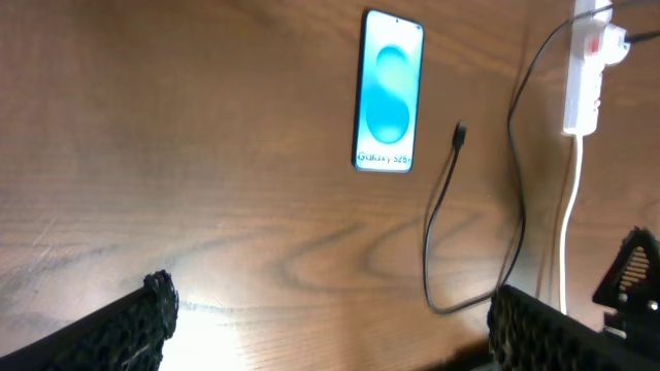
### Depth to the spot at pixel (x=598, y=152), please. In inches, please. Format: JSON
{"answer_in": 23.3}

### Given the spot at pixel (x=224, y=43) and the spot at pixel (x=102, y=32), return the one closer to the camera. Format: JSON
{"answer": "spot at pixel (x=102, y=32)"}

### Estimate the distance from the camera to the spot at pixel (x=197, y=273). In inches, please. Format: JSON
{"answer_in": 11.1}

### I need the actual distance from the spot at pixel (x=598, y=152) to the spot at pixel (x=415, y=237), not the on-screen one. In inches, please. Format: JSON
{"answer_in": 17.4}

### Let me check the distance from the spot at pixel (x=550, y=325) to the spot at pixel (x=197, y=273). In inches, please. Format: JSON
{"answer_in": 10.5}

